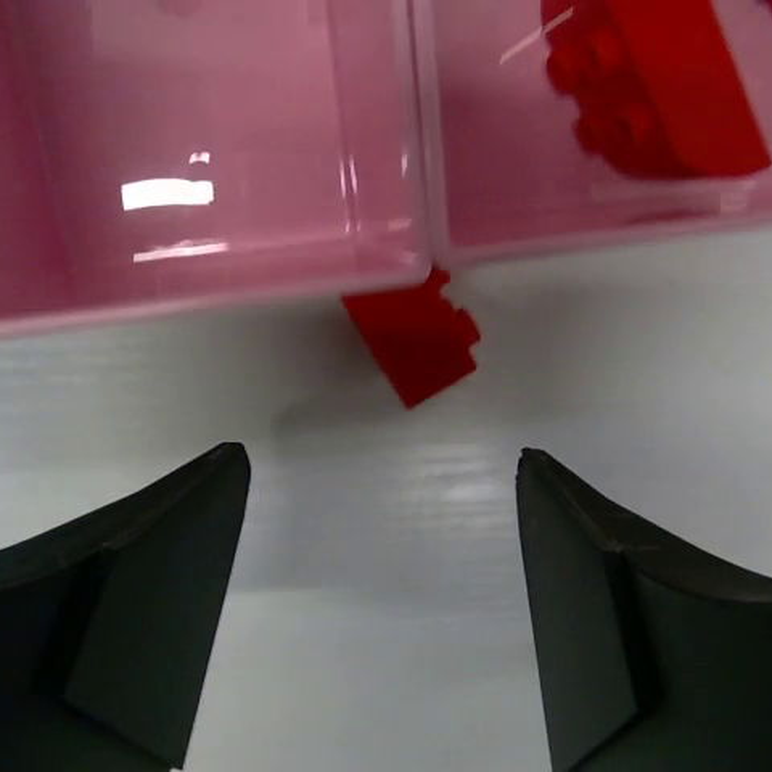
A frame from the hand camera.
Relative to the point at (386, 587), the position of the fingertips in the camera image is higher.
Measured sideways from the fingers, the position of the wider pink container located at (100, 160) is 6.2 cm left.
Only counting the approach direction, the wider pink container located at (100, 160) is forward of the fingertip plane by 4.8 cm.
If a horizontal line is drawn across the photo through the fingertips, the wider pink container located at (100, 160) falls above it.
